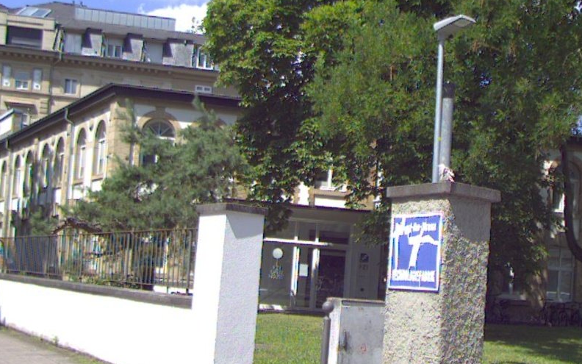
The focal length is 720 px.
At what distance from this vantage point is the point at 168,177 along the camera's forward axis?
21.8 metres

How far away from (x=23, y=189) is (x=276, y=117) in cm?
2069

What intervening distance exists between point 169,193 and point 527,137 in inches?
456

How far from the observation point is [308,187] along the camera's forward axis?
28796mm

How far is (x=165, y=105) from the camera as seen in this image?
2861 centimetres

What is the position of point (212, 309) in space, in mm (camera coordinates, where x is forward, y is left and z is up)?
(7061, 761, -1202)

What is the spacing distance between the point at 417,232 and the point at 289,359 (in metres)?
5.17

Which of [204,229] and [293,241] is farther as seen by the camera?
[293,241]

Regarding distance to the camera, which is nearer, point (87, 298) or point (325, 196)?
point (87, 298)

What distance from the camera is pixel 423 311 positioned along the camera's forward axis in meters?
4.64

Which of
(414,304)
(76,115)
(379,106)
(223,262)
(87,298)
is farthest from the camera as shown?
(76,115)

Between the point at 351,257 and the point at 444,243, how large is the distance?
2214cm

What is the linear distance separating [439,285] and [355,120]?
413 inches

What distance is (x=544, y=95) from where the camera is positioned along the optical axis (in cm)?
1009

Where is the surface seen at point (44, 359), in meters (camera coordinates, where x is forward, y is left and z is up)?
(9.50, 3.22, -2.23)

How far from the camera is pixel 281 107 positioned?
23.6m

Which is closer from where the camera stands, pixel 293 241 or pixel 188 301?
pixel 188 301

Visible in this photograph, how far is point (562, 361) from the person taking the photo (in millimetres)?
11305

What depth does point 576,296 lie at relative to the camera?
28.9 meters

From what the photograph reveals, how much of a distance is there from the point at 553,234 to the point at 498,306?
442 cm

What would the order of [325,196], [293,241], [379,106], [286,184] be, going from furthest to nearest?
[325,196] > [293,241] > [286,184] > [379,106]

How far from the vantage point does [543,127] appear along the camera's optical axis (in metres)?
10.3

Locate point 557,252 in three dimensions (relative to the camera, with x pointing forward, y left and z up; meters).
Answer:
(30.36, -11.45, -2.88)
